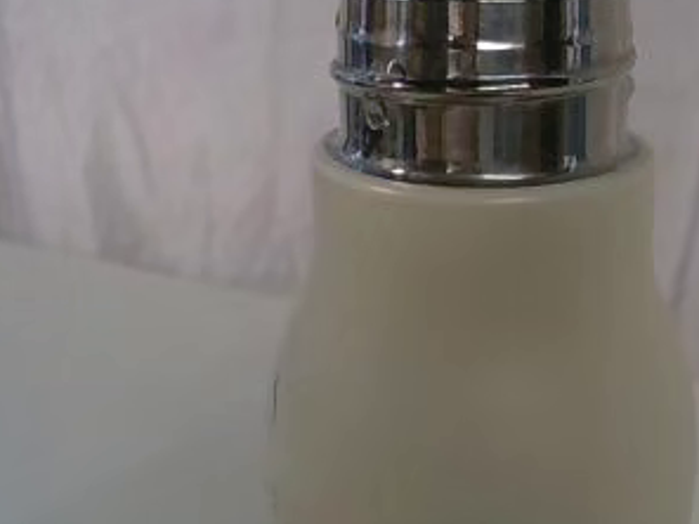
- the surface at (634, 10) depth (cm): 46.6
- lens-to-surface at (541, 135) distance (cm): 11.5
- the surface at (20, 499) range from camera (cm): 40.9
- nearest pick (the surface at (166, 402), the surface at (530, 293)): surface at (530, 293)
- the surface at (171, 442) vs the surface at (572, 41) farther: surface at (171, 442)
